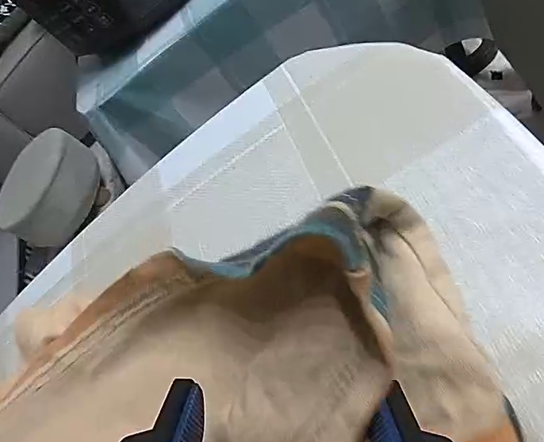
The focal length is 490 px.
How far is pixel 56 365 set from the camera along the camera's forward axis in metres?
0.199

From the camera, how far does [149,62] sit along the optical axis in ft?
1.885

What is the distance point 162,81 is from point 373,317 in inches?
20.95

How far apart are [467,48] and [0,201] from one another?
3.776ft

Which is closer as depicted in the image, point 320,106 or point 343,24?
point 320,106

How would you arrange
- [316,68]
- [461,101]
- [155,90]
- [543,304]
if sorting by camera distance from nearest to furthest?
[543,304]
[461,101]
[316,68]
[155,90]

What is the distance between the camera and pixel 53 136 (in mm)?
1121

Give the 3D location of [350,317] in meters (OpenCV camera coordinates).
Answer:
(0.022, 0.027, 0.134)

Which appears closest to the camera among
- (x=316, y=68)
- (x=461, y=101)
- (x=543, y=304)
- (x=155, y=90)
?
(x=543, y=304)

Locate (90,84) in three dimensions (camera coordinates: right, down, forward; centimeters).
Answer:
(-26.0, -20.2, 64.8)

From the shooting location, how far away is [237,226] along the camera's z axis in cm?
21.4

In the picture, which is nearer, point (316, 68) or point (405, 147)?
point (405, 147)

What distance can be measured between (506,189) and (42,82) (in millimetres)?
1329

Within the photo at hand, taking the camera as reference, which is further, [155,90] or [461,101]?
[155,90]

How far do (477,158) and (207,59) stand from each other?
0.485 meters

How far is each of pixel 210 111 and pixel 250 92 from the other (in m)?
0.391

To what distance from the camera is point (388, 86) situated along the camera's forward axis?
20.8cm

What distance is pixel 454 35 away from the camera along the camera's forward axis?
2.190 ft

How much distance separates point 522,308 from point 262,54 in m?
0.539

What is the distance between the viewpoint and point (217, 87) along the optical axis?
24.33 inches

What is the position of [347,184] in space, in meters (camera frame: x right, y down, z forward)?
(0.030, -0.015, 0.193)

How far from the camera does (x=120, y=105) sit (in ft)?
1.947

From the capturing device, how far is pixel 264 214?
0.209 metres
